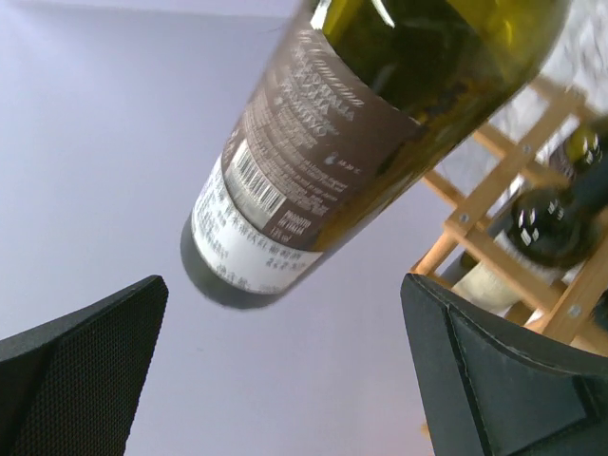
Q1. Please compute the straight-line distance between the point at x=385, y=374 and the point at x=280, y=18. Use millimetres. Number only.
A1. 684

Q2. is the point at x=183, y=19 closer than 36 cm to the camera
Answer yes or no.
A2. no

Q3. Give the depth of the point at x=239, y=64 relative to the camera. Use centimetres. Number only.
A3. 76.3

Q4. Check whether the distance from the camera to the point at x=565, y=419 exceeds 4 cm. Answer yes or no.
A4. yes

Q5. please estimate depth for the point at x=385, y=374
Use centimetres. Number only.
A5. 63.2

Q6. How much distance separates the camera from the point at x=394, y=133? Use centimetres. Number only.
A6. 12.7

